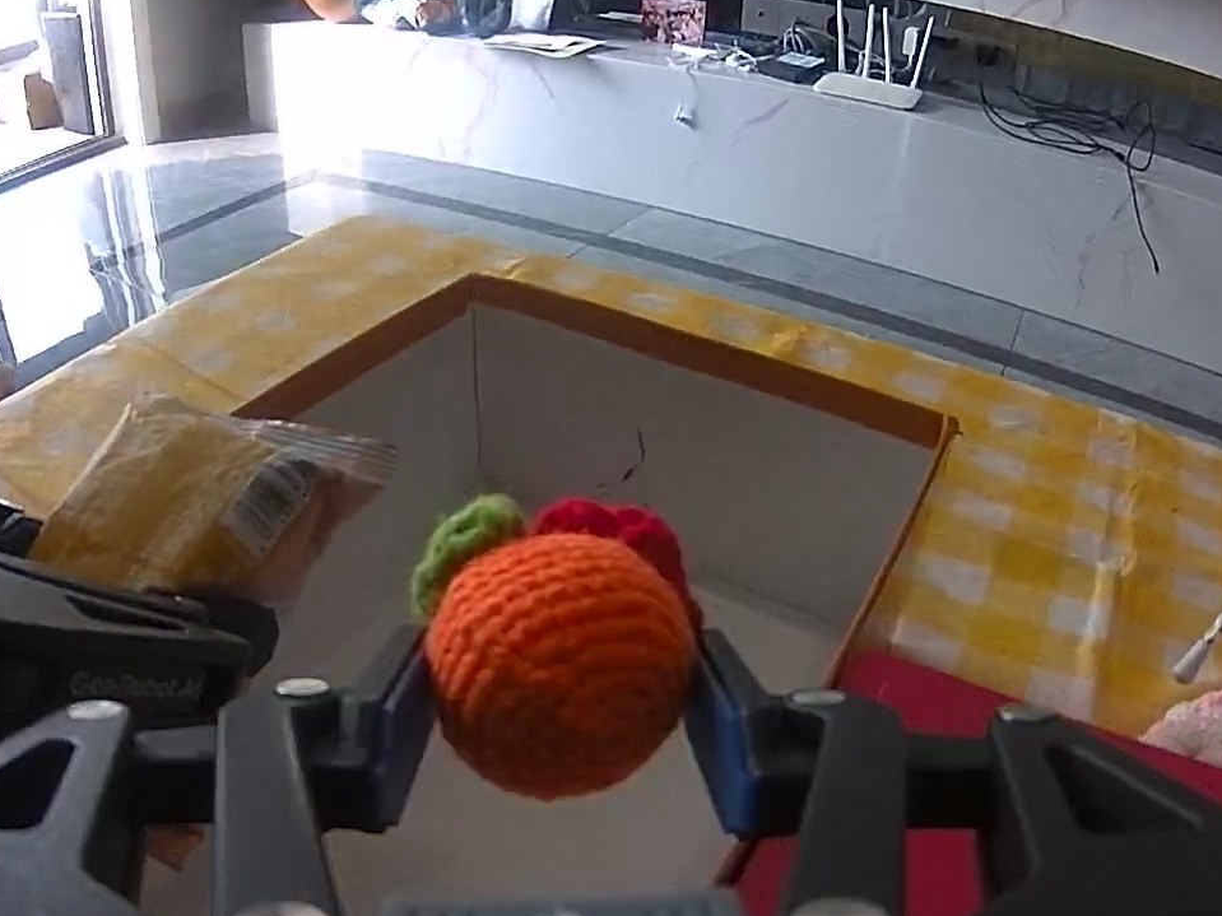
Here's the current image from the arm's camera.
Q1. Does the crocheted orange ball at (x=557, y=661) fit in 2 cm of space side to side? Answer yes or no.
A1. no

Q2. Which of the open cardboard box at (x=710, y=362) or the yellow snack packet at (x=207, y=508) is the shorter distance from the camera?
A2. the yellow snack packet

